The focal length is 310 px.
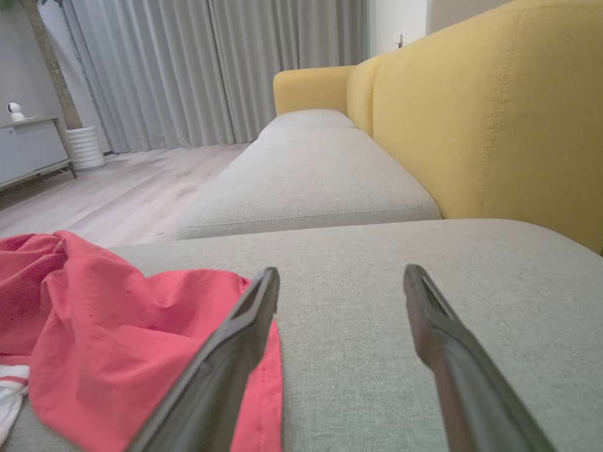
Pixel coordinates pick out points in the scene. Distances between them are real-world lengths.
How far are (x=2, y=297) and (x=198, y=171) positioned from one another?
249.1cm

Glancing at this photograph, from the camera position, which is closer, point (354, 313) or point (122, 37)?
point (354, 313)

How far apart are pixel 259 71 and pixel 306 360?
373.8 cm

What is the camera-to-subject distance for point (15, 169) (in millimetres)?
2277

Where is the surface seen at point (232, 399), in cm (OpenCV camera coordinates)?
(-1.6, 3.9, 6.8)

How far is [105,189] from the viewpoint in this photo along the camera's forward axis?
2.356 metres

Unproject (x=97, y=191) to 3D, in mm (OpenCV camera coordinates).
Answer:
(-1425, -235, 2342)

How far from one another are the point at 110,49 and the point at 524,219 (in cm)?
419.6

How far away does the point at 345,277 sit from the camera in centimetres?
30.5

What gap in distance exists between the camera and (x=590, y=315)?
0.741 ft

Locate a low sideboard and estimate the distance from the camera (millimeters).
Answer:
(4, 154), 2199 millimeters

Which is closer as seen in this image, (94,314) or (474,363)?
(474,363)

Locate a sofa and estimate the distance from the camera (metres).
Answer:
[499,125], 0.479 metres

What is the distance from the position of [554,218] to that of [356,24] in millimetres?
3456

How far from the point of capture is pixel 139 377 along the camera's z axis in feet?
0.612

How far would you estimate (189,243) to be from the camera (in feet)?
1.445

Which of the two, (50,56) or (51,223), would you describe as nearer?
(51,223)

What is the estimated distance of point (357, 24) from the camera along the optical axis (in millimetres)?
3282

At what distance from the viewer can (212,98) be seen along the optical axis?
3.625m
